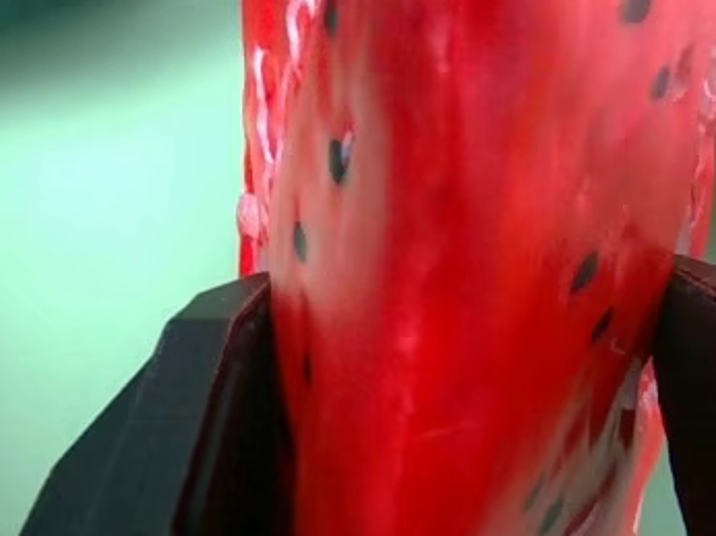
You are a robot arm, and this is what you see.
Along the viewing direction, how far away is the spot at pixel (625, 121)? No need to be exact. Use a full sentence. The estimated depth of the spot at pixel (625, 121) from the camera is 66 millimetres.
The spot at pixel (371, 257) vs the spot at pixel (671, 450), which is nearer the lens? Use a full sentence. Between the spot at pixel (671, 450) and the spot at pixel (371, 257), the nearer to the camera turns out to be the spot at pixel (371, 257).
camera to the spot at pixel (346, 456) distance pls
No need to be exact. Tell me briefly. The depth of the spot at pixel (346, 456) is 65 millimetres.
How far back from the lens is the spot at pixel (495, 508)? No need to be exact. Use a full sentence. The camera sees the spot at pixel (495, 508) at a depth of 66 millimetres.
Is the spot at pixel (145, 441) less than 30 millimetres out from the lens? no
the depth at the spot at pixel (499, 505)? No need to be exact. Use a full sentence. The spot at pixel (499, 505) lies at roughly 66 millimetres from the camera.
